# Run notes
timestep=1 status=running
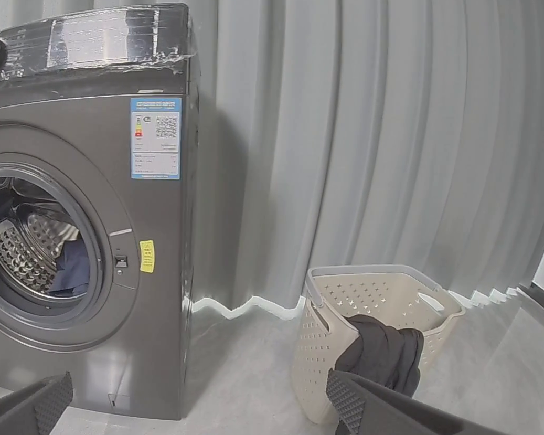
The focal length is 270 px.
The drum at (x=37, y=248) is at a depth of 58 centimeters.
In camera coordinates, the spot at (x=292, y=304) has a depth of 110 centimeters.
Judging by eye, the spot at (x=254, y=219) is 98 centimeters from the camera.
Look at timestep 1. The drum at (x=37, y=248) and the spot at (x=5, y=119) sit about 49 centimeters from each other.
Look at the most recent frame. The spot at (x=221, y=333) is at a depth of 91 centimeters.
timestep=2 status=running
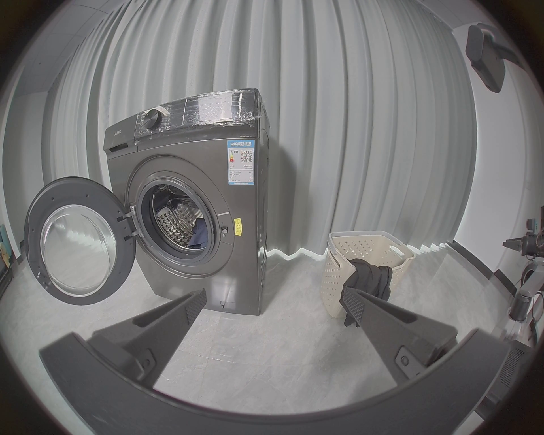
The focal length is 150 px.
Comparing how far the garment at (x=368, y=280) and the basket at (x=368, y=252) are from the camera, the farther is the basket.
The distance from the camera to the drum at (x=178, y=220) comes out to 73 centimeters.
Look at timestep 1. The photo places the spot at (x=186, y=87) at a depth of 32 centimeters.
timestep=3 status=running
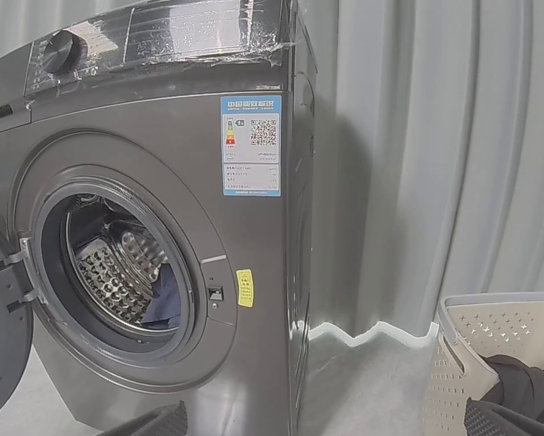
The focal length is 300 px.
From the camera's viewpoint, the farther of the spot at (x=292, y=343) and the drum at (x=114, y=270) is the drum at (x=114, y=270).
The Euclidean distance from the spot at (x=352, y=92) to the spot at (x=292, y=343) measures 68 centimeters.
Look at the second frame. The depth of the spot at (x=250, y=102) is 28 centimeters.
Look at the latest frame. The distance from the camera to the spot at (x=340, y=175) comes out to 87 centimeters.
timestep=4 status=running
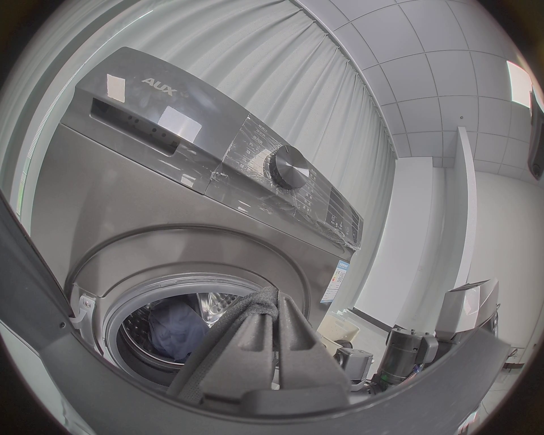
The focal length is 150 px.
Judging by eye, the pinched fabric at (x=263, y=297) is 8 centimeters from the camera.
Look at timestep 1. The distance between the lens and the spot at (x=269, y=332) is 96 centimeters.
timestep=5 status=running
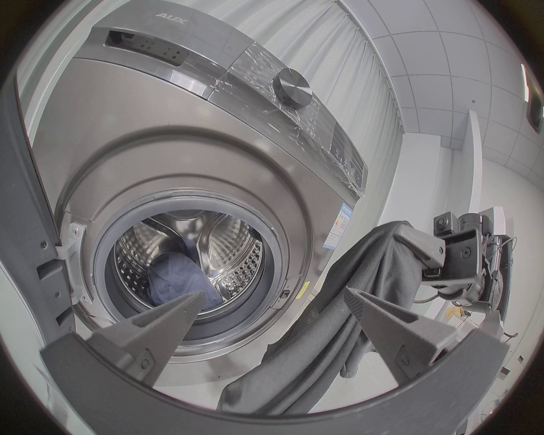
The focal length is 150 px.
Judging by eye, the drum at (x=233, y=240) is 54 centimeters from the camera.
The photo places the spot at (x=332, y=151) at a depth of 23 centimeters.
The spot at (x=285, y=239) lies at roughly 26 centimeters from the camera.
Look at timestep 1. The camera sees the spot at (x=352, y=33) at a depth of 86 centimeters.
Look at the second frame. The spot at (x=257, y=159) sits 34 centimeters from the camera.
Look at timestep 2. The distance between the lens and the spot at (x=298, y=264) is 98 centimeters.
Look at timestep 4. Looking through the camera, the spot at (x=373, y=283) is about 188 centimeters away.
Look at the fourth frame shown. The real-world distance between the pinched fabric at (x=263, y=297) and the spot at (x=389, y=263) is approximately 261 centimeters.
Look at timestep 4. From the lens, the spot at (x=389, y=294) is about 164 centimeters away.
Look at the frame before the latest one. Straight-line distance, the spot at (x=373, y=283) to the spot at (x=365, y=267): 32 centimeters.
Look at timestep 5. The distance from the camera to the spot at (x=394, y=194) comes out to 200 centimeters.
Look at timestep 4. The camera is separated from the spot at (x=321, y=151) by 104 centimeters.
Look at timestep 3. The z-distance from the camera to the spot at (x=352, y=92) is 79 centimeters.
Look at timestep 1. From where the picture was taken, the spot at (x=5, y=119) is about 26 centimeters away.
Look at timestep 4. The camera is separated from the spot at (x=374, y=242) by 197 centimeters.
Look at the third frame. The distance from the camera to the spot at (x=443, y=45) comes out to 69 centimeters.
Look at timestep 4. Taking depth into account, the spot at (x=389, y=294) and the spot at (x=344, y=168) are 194 centimeters apart.
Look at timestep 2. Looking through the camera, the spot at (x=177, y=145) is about 32 centimeters away.
